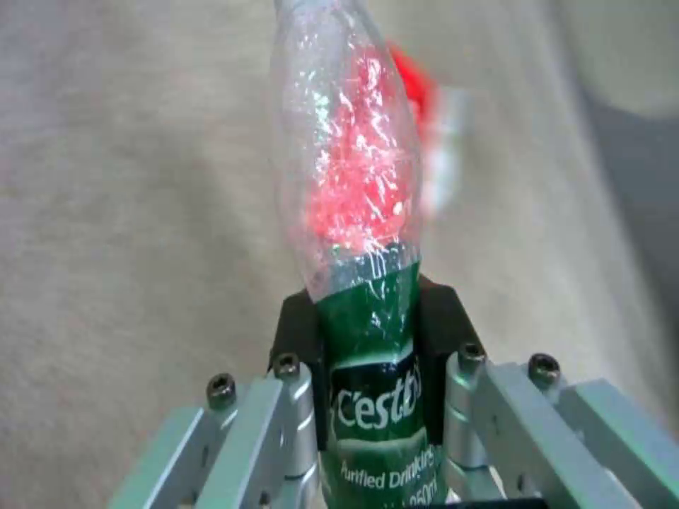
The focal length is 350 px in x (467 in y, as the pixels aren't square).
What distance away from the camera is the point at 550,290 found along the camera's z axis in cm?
43.7

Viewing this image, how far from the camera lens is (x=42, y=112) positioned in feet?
0.505

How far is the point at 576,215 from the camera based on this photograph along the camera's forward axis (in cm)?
52.5

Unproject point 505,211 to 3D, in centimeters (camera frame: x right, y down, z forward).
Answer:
(18.9, -3.4, 39.5)

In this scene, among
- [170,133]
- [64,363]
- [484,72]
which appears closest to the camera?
[64,363]

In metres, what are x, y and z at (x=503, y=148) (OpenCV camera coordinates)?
(0.197, -0.092, 0.413)

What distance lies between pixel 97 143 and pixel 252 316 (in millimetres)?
100

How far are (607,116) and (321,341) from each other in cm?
84.1

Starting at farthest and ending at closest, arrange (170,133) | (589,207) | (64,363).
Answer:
(589,207)
(170,133)
(64,363)

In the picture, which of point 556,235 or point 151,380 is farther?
point 556,235

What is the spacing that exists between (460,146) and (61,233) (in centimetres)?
32.7

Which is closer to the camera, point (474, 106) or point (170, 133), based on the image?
point (170, 133)

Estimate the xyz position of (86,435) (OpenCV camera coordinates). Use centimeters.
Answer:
(-10.9, 5.9, 14.9)

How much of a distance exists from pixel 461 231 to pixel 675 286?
779mm

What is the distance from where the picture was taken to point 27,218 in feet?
0.480

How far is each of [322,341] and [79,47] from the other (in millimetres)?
165

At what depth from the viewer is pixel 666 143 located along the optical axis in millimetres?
668

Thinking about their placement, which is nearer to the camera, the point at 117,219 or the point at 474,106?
the point at 117,219

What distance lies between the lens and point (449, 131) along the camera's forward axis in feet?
1.137

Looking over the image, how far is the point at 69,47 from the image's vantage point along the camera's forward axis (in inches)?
6.43

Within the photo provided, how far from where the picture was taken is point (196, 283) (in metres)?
0.184

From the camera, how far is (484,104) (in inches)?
15.63

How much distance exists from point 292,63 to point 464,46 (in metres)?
0.344
